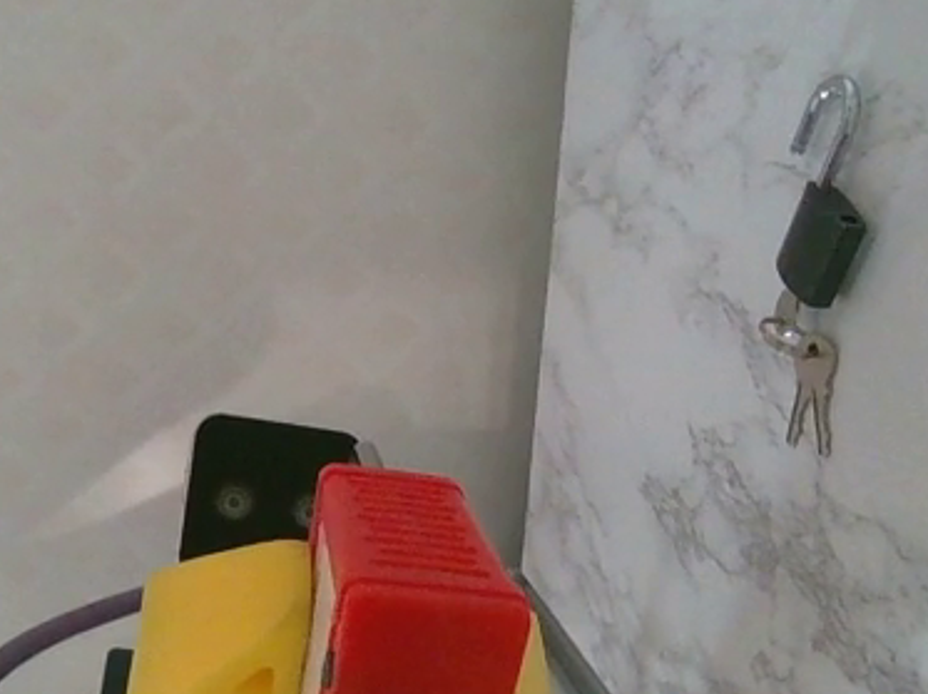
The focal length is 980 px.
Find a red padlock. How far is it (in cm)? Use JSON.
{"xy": [421, 615], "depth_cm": 10.1}
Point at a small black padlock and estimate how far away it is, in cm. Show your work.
Position in the image: (824, 237)
Endpoints: (814, 307), (844, 78)
Span in pixels = √((844 - 814)² + (307 - 78)²) = 231 px
Real span ≈ 7.3 cm
Distance from the camera = focal length × real span / span in pixels = 980 × 7.3 / 231 = 31.0 cm
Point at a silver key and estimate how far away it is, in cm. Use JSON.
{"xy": [819, 354], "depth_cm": 31.7}
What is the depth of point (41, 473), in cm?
65.9
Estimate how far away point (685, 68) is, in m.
0.410
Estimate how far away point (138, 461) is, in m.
0.665
